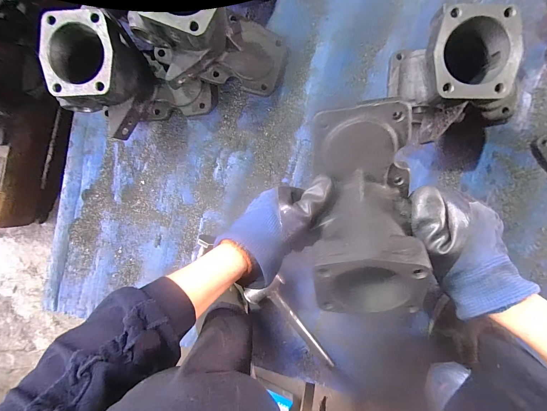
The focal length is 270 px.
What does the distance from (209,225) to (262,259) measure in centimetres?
23.5

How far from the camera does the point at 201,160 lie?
1.540 ft

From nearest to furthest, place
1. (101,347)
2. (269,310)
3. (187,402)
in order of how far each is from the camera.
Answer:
(187,402) < (101,347) < (269,310)

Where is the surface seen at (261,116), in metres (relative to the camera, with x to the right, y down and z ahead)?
(-0.020, -0.149, 0.457)

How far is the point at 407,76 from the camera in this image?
1.146 feet

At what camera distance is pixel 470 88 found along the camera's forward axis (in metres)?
0.314

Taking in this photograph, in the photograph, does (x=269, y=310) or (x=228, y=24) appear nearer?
(x=228, y=24)

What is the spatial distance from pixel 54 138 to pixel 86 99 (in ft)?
1.073

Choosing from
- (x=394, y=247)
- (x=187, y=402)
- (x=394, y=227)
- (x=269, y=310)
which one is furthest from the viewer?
(x=269, y=310)

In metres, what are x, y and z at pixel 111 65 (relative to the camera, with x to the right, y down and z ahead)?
(-0.199, -0.171, 0.332)

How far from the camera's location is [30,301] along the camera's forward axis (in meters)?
0.664

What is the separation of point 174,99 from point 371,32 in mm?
332

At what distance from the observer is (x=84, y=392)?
0.176m

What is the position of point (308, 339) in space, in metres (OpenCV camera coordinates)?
(0.061, 0.236, 0.479)

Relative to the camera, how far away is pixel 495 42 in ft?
1.063

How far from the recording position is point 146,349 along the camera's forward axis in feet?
0.714

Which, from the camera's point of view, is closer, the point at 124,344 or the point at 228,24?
the point at 124,344

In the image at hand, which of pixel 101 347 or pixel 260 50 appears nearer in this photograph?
pixel 101 347

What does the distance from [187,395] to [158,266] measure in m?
0.384

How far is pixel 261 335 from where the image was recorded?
0.507m

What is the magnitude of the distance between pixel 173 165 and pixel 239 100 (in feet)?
0.525

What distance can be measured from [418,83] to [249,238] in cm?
28.4

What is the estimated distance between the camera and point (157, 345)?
226mm
